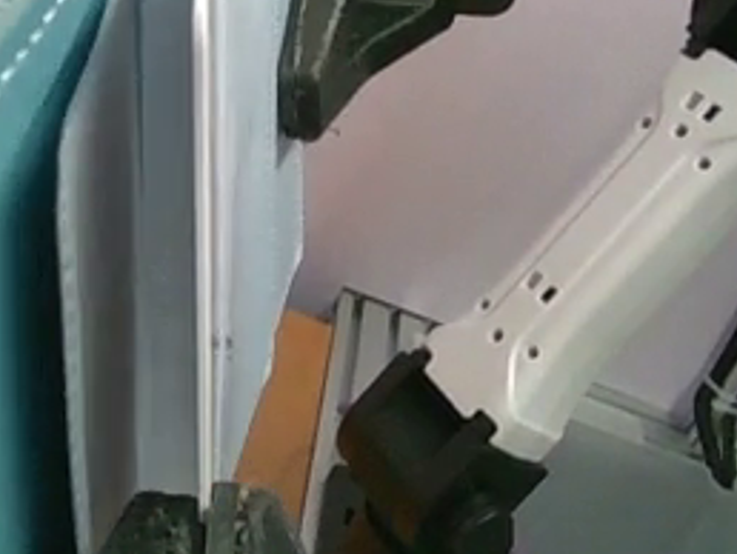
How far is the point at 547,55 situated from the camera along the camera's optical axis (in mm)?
777

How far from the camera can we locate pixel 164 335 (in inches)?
3.83

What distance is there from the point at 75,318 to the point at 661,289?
17.40 inches

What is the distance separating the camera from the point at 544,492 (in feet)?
2.510

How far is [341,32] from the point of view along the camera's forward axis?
175 millimetres

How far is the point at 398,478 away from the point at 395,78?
345 millimetres

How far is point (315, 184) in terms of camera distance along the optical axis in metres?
0.834

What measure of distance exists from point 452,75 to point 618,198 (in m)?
0.308

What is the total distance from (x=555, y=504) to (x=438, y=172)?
23.9 cm

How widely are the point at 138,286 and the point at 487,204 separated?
75.0 cm

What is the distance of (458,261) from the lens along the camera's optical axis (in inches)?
34.03

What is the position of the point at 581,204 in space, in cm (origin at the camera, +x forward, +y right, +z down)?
(52.1, 9.4, -3.4)

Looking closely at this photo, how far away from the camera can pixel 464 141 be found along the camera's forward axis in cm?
81.3

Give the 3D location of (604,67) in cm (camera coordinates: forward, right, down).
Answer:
(77.8, 15.8, -14.3)

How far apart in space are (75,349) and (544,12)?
27.96 inches

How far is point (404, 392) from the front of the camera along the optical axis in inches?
21.46

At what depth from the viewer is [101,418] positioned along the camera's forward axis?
0.094 meters

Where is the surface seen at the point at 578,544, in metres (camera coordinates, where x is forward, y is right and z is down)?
(0.739, 0.126, 0.163)
